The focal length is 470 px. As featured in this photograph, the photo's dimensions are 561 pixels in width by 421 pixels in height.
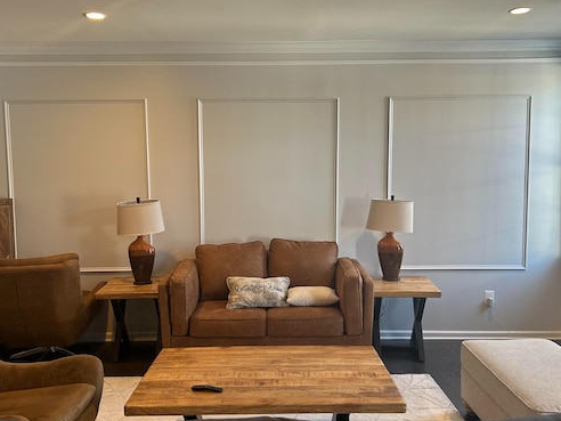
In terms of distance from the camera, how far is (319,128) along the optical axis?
3963 millimetres

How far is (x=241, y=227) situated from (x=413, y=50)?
80.3 inches

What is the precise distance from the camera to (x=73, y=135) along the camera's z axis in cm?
393

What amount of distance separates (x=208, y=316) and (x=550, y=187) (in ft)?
9.87

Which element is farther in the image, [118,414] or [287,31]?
[287,31]

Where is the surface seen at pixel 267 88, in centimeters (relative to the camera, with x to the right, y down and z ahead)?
(-11, -101, 394)

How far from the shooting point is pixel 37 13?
308 centimetres

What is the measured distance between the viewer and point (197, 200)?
399 centimetres

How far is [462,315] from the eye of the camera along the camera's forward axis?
4.05 meters

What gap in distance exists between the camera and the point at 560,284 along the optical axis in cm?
406

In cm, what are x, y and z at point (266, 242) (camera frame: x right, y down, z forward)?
(-12, 27, 403)

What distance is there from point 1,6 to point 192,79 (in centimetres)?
141

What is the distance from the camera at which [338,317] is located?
3.28m

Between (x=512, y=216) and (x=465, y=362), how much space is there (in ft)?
5.98

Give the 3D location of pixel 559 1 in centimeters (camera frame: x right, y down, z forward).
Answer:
(175, -131, 299)

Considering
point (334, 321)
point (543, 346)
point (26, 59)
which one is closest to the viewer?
point (543, 346)

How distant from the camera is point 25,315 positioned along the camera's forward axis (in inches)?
131

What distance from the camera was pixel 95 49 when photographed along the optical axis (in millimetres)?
3844

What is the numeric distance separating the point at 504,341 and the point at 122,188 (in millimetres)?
3044

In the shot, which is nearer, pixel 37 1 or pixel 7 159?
pixel 37 1

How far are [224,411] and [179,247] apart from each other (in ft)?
7.29

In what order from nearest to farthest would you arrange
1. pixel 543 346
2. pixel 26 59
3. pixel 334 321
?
pixel 543 346 < pixel 334 321 < pixel 26 59
